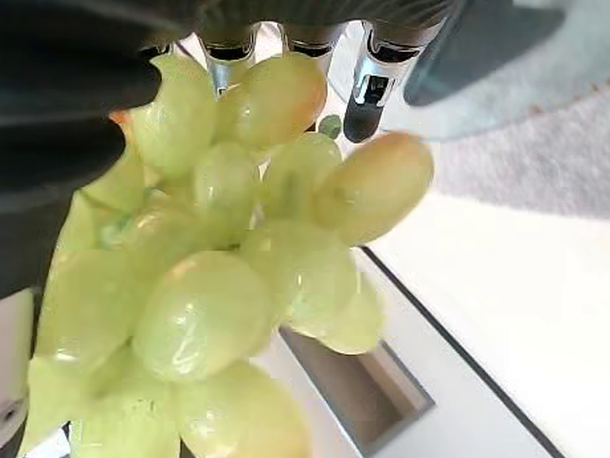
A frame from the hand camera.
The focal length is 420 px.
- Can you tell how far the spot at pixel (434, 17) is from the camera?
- 0.11m
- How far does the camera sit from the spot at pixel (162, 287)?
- 0.08m
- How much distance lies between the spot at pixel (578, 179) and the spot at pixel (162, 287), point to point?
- 1.06m
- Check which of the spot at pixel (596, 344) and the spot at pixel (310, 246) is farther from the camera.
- the spot at pixel (596, 344)
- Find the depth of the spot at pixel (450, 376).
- 1.46m
